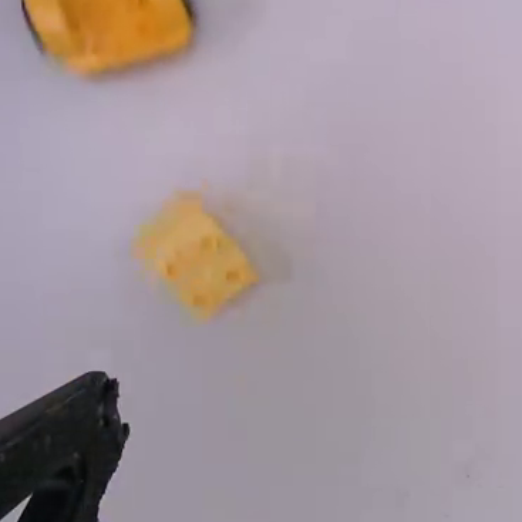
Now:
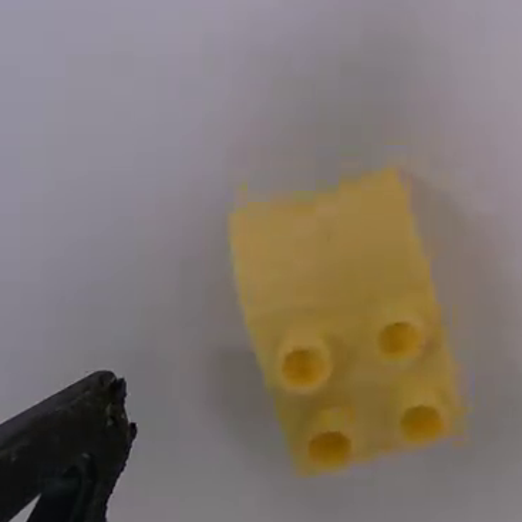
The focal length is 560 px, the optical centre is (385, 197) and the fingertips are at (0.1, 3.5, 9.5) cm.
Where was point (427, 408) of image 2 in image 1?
[233, 272]
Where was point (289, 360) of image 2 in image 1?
[172, 273]
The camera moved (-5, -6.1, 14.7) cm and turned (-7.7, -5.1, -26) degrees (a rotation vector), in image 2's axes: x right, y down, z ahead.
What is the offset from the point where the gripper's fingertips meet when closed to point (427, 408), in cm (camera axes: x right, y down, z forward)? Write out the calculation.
Match in image 1: (233, 272)
Lens distortion: small
Without the rotation = (233, 272) rotated by (7.7, 5.1, 26) degrees = (284, 137)
Shift in y = 137 - 408 = -271 px
Pixels from centre = 137 - 197 = -60 px
Depth = (focal length * move down - pixels from centre * move ahead) / shift = (560 * (-6.1) - (-60) * 14.7) / (-271) = (-3416 - (-882)) / (-271) = -2534 / (-271) = 9.4 cm
Right of the camera = (x - centre x) * depth / focal length = (427 - 385) * 9.4 / 560 = 0.7 cm
Down from the camera = (y - centre y) * depth / focal length = (408 - 197) * 9.4 / 560 = 3.5 cm
From the fingertips = (right, down, depth) - fingertips = (0.7, 3.5, 9.4) - (0.1, 3.5, 9.5) = (0.6, 0.0, -0.1) cm
Between the fingers? yes
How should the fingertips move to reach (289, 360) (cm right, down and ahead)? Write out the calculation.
Match in image 1: (172, 273)
Lens distortion: small
Without the rotation = (172, 273) rotated by (7.7, 5.1, 26) degrees = (231, 112)
Shift in y = 112 - 360 = -248 px
Pixels from centre = 112 - 197 = -85 px
Depth = (focal length * move down - pixels from centre * move ahead) / shift = (560 * (-6.1) - (-85) * 14.7) / (-248) = (-3416 - (-1249.5)) / (-248) = -2166.5 / (-248) = 8.7 cm
Right of the camera = (x - centre x) * depth / focal length = (289 - 385) * 8.7 / 560 = -1.5 cm
Down from the camera = (y - centre y) * depth / focal length = (360 - 197) * 8.7 / 560 = 2.5 cm
From the fingertips = (right, down, depth) - fingertips = (-1.5, 2.5, 8.7) - (0.1, 3.5, 9.5) = (-1.6, -1.0, -0.8) cm
Between the fingers? maybe
